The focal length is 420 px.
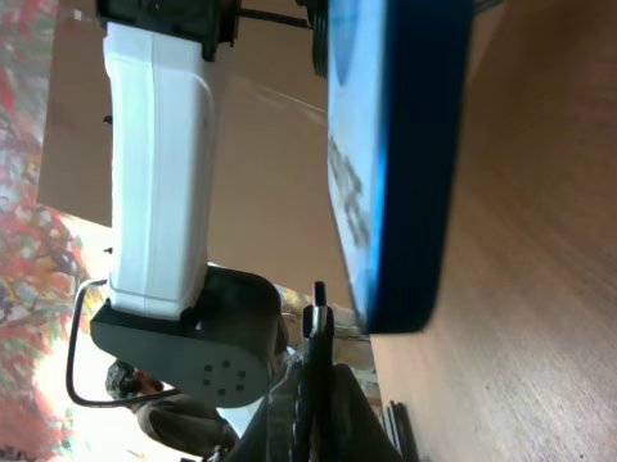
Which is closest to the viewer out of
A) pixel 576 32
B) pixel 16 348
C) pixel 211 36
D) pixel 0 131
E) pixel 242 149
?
pixel 211 36

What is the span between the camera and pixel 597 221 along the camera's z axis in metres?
0.371

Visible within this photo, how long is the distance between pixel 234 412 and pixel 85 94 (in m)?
0.765

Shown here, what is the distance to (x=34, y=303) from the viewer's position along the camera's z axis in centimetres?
218.3

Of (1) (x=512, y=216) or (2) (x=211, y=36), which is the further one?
(1) (x=512, y=216)

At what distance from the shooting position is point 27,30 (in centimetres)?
173.8

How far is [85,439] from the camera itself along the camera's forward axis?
2.475 meters

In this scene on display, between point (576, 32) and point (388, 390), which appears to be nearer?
point (576, 32)

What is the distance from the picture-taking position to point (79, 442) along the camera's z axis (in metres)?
2.484

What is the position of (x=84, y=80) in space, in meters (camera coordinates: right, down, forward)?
(-0.442, -0.299, 0.834)

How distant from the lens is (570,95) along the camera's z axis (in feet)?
1.529

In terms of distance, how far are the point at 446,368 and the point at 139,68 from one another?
49.8 centimetres

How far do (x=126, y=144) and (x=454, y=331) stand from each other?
47.1 cm

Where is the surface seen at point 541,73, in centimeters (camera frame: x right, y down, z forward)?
(31.1, -21.0, 53.8)

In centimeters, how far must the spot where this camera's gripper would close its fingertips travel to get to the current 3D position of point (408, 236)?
6.7

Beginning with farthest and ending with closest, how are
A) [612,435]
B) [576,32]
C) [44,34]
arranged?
[44,34], [576,32], [612,435]

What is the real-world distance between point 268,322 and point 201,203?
0.357 feet

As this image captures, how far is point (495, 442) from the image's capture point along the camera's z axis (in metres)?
0.411

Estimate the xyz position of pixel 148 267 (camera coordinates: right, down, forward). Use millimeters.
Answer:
(-103, 24, 273)

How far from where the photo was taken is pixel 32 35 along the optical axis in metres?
1.744

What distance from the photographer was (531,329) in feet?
1.349

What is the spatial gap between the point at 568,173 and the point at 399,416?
41.8 centimetres

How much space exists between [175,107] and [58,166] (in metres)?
0.777

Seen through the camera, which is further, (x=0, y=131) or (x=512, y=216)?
(x=0, y=131)

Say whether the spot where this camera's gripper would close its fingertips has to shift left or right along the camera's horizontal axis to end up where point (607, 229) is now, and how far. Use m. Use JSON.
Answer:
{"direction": "right", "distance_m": 0.262}

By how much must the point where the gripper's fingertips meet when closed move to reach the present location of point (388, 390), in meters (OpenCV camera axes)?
(0.133, 0.236, 0.604)

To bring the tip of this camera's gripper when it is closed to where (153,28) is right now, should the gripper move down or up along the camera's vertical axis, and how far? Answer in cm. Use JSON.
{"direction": "up", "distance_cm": 13.8}
